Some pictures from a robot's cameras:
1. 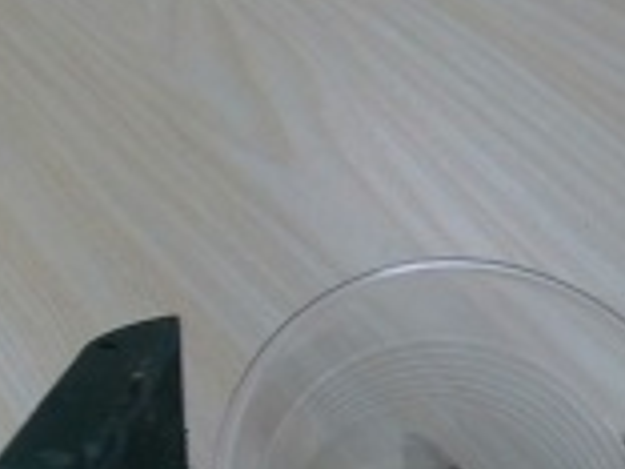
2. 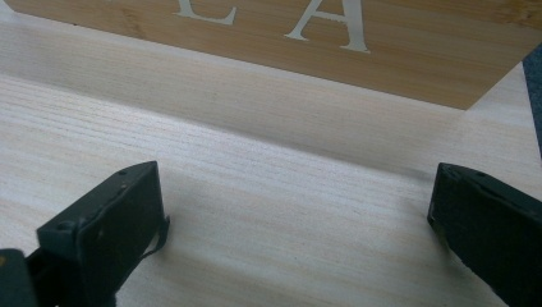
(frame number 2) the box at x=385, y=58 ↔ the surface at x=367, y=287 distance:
82 millimeters
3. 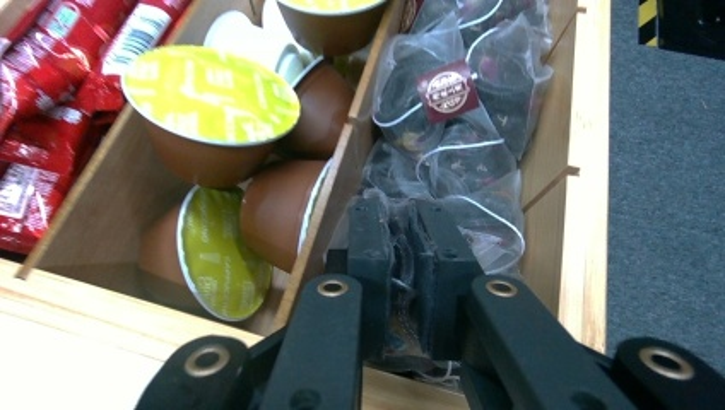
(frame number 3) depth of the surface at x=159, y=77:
112 millimeters
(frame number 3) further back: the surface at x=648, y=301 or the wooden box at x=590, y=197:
the surface at x=648, y=301
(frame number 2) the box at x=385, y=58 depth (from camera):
106 millimeters
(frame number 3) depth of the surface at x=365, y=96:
124 millimeters
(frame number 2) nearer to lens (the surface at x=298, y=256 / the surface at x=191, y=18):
the surface at x=298, y=256
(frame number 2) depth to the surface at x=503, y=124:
114 millimeters
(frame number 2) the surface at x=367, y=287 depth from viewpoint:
87 millimeters
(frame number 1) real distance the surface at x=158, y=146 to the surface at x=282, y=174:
39 millimeters
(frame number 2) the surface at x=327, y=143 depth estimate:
110 millimeters
